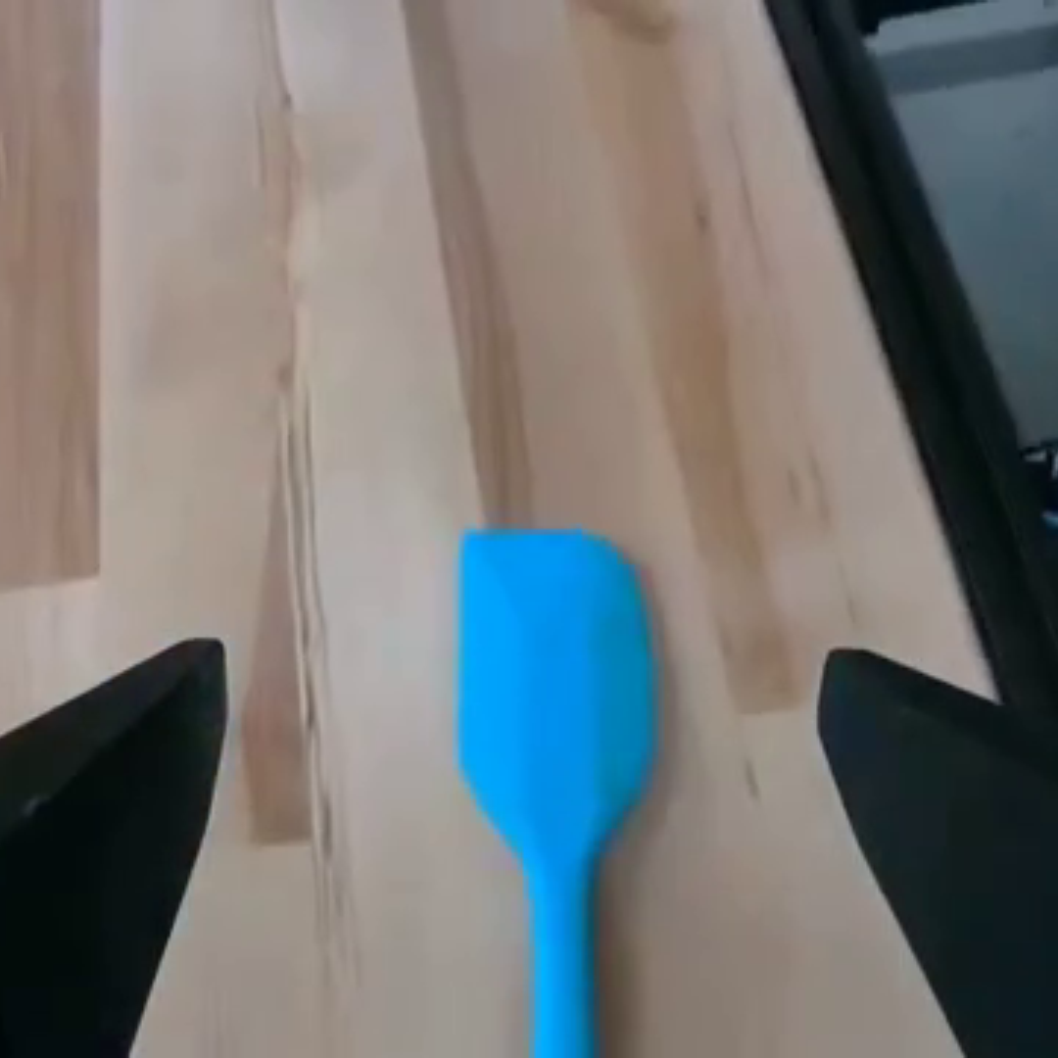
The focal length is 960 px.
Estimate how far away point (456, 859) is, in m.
0.191
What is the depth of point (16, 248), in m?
0.265
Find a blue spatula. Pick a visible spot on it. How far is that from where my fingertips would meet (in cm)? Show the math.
Where the fingertips would meet: pixel (523, 704), depth ≈ 11.0 cm
Blue spatula: pixel (548, 706), depth ≈ 18.8 cm
Ahead = object depth − fingertip depth = 18.8 − 11.0 = 7.8 cm
Right of the fingertips ≈ 1.2 cm
Down from the fingertips ≈ 1.4 cm
Straight-line distance = √(ahead² + right² + down²) = √(7.8² + 1.2² + 1.4²) = 8.0 cm
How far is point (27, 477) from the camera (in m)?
0.235
